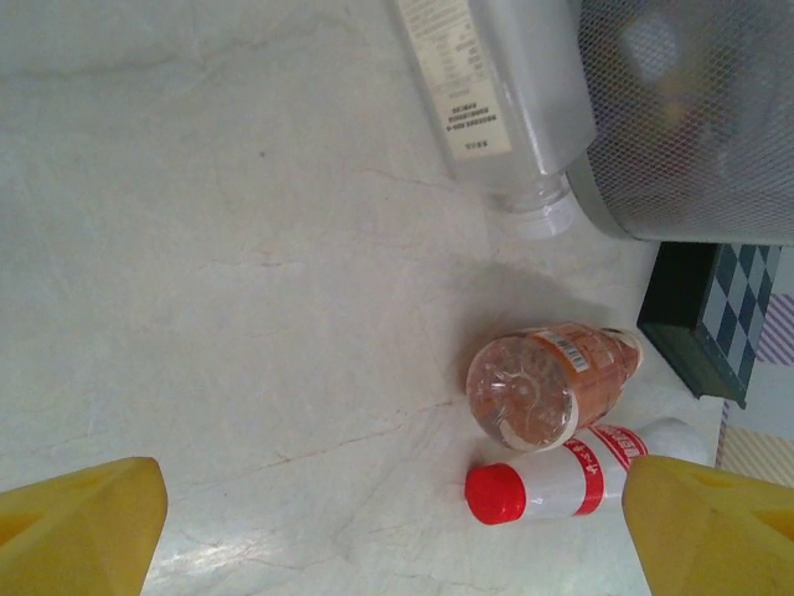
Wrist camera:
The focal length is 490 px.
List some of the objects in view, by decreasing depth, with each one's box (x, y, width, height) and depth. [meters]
1. black checkered box: [638, 243, 142, 164], 0.382 m
2. white bottle with red cap: [465, 418, 242, 107], 0.279 m
3. metal mesh basket: [569, 0, 225, 243], 0.234 m
4. clear plastic bottle: [466, 323, 177, 129], 0.228 m
5. clear plastic bottle: [396, 0, 200, 237], 0.193 m

